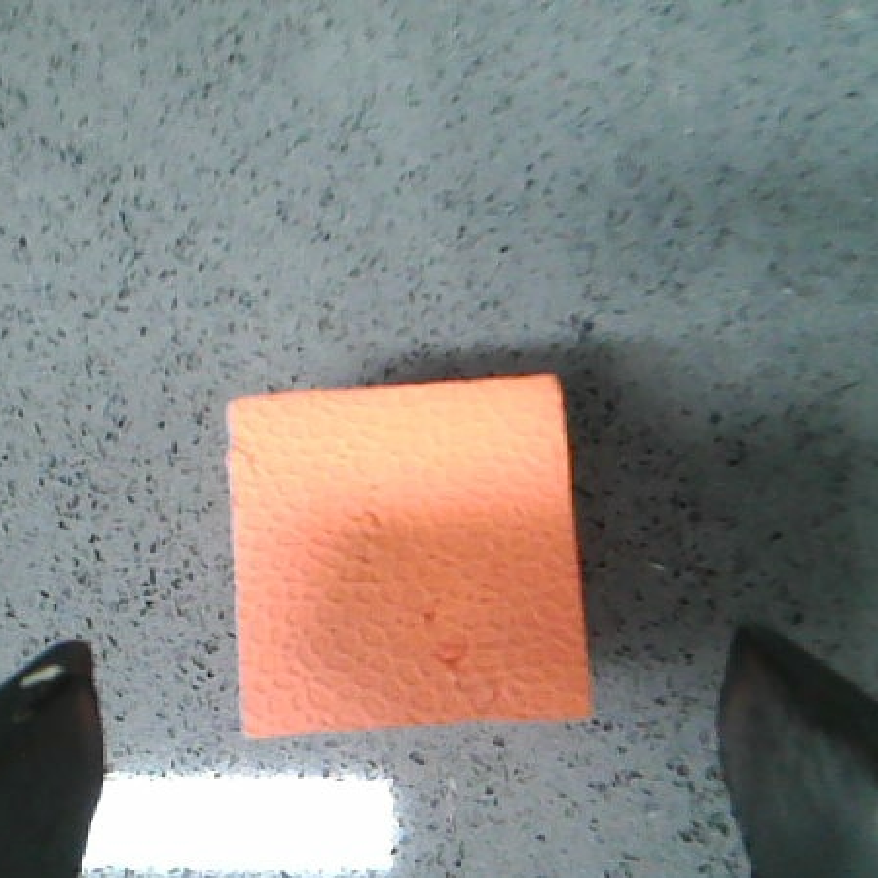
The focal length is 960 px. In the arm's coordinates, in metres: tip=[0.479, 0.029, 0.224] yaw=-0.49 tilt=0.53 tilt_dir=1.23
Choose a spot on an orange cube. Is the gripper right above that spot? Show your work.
Orange cube: pixel (409, 555)
Spot straight below the gripper: (455, 678)
Error right in the image ≈ -0.008 m
Error up in the image ≈ 0.021 m
Image right, in the arm's axes = (cos(yaw), sin(yaw)) = (cos(-0.49), sin(-0.49)) = (0.882, -0.471)
Image up, in the arm's axes = (-sin(yaw), cos(yaw)) = (0.471, 0.882)
Move = error right × image right + error up × image up = -0.008 × (0.882, -0.471) + 0.021 × (0.471, 0.882) = (0.003, 0.022) m
Goal = tip + move = (0.479, 0.029) + (0.003, 0.022) = (0.482, 0.051) m
Length of the move = √(0.003² + 0.022²) = 0.022 m
Lined up (within 0.02 m)? 0.022 ≥ 0.02, so no
